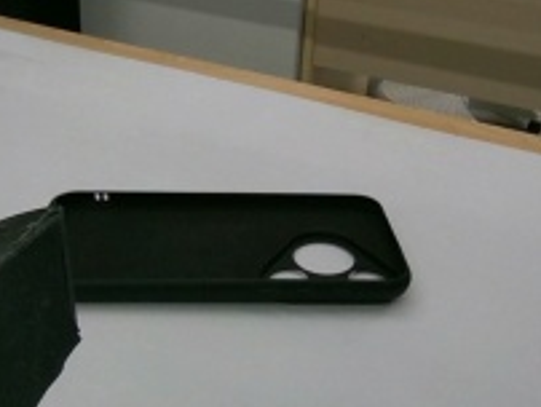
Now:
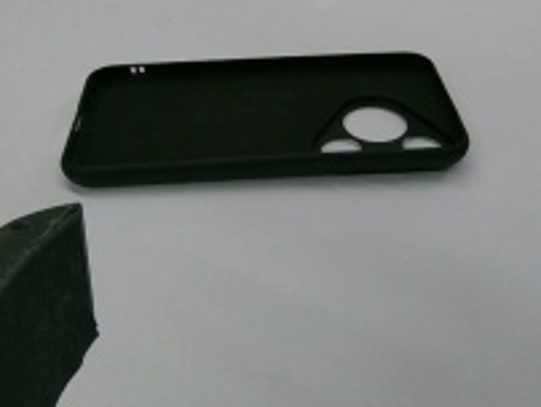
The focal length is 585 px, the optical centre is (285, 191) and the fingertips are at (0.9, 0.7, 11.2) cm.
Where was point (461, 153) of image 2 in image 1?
[404, 287]
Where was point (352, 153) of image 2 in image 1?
[299, 282]
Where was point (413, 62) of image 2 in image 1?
[363, 204]
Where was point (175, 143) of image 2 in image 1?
[127, 264]
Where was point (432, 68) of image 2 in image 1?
[380, 209]
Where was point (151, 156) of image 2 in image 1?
[101, 276]
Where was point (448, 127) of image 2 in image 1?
[392, 263]
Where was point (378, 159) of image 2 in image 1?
[324, 288]
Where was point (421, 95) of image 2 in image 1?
[369, 233]
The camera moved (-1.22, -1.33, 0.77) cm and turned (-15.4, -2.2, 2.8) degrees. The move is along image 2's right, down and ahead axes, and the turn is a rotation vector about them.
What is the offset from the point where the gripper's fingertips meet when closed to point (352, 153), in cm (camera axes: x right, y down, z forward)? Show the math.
In image 1: (299, 282)
Lens distortion: small
Without the rotation = (299, 282) rotated by (15.4, 2.2, -2.8) degrees = (322, 122)
Disparity in y = 122 - 153 = -31 px
Pixels from centre = 122 - 191 = -69 px
Depth = (focal length × move down - pixels from centre × move ahead) / disparity = (585 × (-1.33) - (-69) × 0.77) / (-31) = (-778.05 - (-53.13)) / (-31) = -724.92 / (-31) = 23.4 cm
Right of the camera = (x - centre x) × depth / focal length = (352 - 285) × 23.4 / 585 = 2.7 cm
Down from the camera = (y - centre y) × depth / focal length = (153 - 191) × 23.4 / 585 = -1.5 cm
From the fingertips = (right, down, depth) - fingertips = (2.7, -1.5, 23.4) - (0.9, 0.7, 11.2) = (1.8, -2.2, 12.2) cm
Would closing now pinch that exact spot? no
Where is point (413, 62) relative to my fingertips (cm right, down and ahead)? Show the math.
In image 1: (363, 204)
Lens distortion: small
Without the rotation = (363, 204) rotated by (15.4, 2.2, -2.8) degrees = (386, 39)
Disparity in x = 386 - 413 = -27 px
Pixels from centre = 386 - 285 = 101 px
Depth = (focal length × move right - pixels from centre × move ahead) / disparity = (585 × (-1.22) - 101 × 0.77) / (-27) = (-713.7 - 77.77) / (-27) = -791.47 / (-27) = 29.3 cm
Right of the camera = (x - centre x) × depth / focal length = (413 - 285) × 29.3 / 585 = 6.4 cm
Down from the camera = (y - centre y) × depth / focal length = (62 - 191) × 29.3 / 585 = -6.5 cm
From the fingertips = (right, down, depth) - fingertips = (6.4, -6.5, 29.3) - (0.9, 0.7, 11.2) = (5.5, -7.2, 18.1) cm
Would closing now pinch that exact spot? no
